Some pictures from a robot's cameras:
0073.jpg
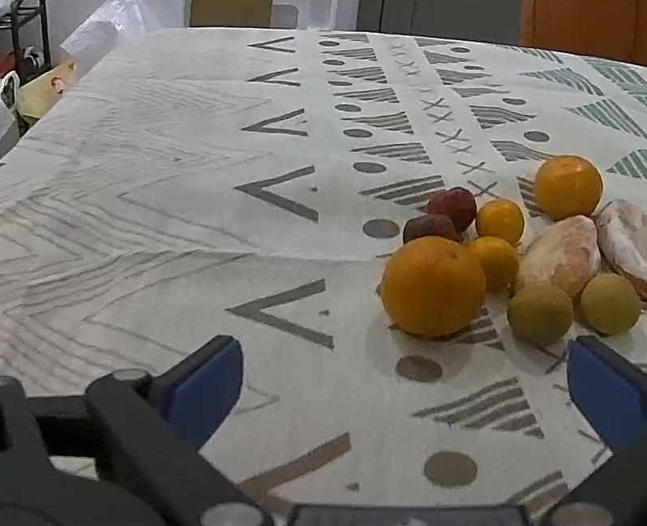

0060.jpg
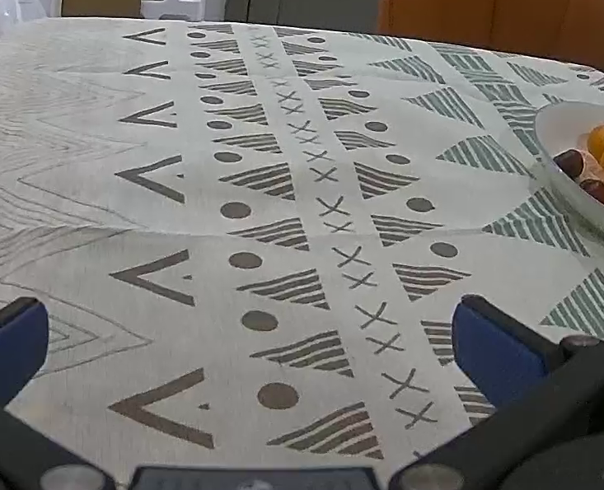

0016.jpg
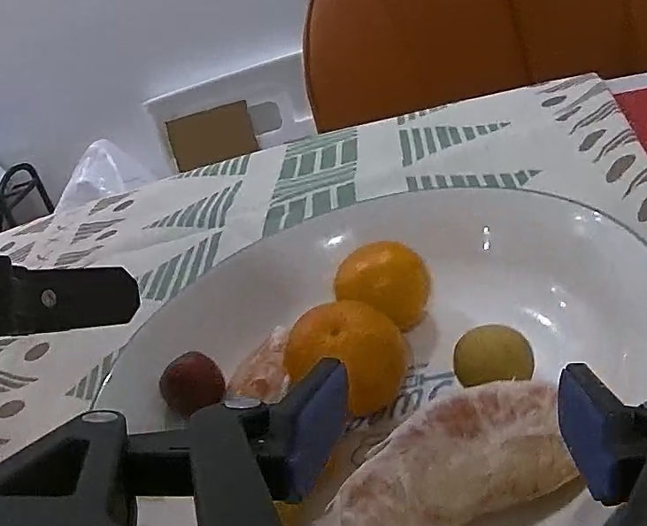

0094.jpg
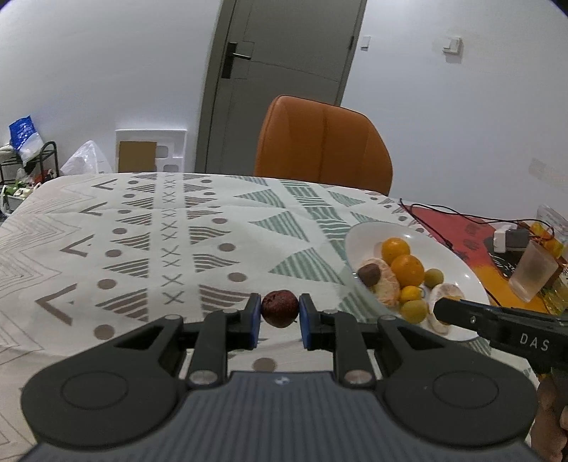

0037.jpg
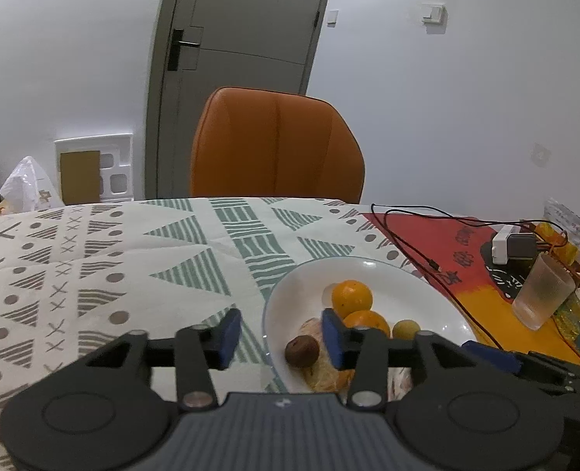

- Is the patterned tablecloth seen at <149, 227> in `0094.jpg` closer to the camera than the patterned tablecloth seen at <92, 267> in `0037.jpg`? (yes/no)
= No.
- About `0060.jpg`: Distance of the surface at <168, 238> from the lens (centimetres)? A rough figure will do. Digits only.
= 34
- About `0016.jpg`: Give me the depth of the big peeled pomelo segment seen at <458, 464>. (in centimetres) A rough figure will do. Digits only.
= 18
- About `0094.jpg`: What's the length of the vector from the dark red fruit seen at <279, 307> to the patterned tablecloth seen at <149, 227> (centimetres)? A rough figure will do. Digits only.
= 21
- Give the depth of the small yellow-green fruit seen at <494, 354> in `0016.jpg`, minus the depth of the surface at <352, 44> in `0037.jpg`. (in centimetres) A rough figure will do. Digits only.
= -93
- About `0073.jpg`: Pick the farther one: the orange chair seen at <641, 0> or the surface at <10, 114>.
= surface at <10, 114>
